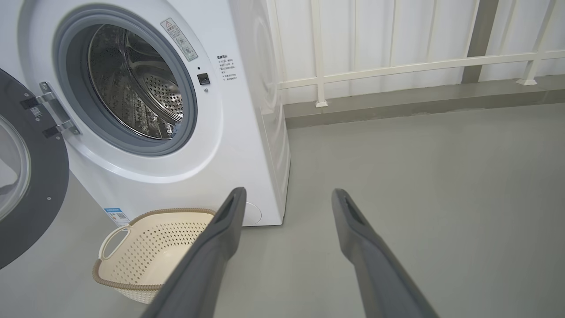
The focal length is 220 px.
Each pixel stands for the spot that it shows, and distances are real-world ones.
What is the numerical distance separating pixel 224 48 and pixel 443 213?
26.92 inches

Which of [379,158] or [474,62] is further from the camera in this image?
[474,62]

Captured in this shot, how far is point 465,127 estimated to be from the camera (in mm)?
959

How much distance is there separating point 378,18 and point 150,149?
113.8 centimetres

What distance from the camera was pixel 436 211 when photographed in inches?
23.59

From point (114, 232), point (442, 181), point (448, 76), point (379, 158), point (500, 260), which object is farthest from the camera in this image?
point (448, 76)

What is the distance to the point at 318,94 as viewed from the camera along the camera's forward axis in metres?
1.16

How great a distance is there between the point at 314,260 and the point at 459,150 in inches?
28.76

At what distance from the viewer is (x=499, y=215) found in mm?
548

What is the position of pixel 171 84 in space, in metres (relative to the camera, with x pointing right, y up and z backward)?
(-0.375, 0.249, -0.729)

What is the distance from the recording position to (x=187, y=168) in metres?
0.57

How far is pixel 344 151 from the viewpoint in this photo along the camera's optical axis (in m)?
0.97

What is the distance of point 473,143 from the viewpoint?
842 millimetres

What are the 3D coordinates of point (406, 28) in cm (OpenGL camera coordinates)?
(61.1, 63.4, -103.9)

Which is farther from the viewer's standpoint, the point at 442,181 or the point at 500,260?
the point at 442,181

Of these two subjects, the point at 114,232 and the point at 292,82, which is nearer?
the point at 114,232

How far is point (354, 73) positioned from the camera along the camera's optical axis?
1.13 metres

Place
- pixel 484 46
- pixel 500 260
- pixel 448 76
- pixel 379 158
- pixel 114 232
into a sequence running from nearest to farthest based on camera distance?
pixel 500 260
pixel 114 232
pixel 379 158
pixel 484 46
pixel 448 76

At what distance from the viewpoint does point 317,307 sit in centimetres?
44.5

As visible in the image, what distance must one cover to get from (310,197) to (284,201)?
0.10m

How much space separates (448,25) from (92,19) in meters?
1.38

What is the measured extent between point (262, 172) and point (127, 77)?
22.25 inches

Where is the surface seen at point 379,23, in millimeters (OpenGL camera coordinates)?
(478, 655, -1037)
